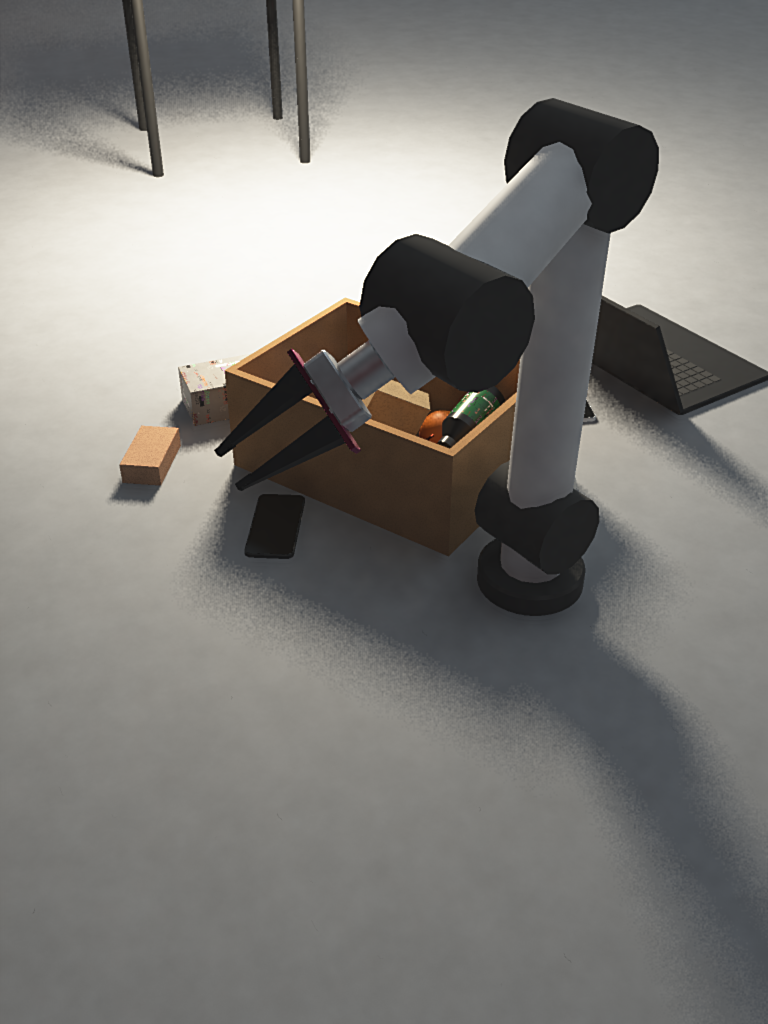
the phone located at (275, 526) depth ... 1.58 m
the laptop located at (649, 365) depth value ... 1.79 m
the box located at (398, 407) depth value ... 1.65 m
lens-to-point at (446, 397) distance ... 1.78 m
